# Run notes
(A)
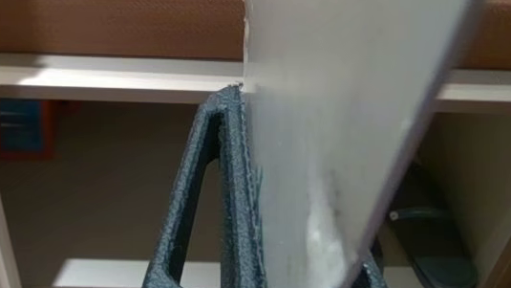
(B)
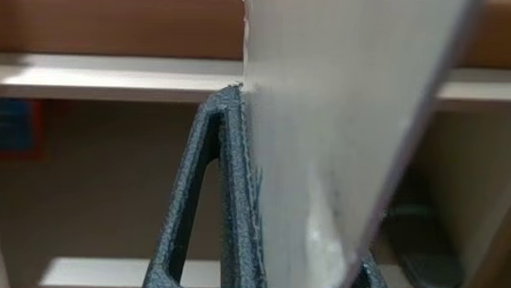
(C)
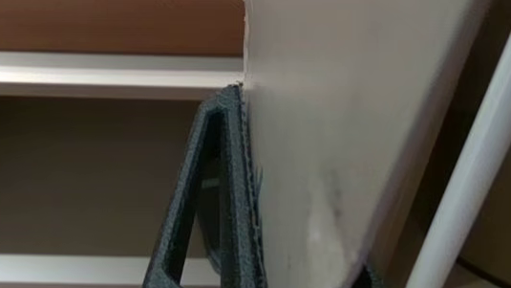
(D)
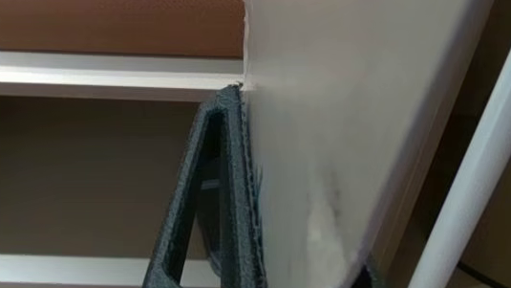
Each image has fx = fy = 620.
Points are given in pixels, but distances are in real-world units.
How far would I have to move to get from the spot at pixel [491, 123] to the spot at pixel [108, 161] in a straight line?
64.3cm
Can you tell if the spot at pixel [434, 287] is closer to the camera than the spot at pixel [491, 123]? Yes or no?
No
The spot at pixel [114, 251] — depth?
91.2cm
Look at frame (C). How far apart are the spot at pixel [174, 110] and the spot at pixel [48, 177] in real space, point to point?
26.5cm
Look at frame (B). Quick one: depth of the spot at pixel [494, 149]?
83.1cm
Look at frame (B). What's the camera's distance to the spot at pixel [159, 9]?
64.6cm
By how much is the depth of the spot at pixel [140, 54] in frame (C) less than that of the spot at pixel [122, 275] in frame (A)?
21.3cm
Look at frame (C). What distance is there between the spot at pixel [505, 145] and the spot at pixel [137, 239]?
54.4cm
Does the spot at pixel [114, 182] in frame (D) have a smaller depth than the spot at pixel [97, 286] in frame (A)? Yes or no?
No
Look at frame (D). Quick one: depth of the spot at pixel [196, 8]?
64.6cm
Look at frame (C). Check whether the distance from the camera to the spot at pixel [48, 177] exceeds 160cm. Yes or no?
No
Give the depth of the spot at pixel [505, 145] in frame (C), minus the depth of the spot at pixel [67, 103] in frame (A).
-50.9cm
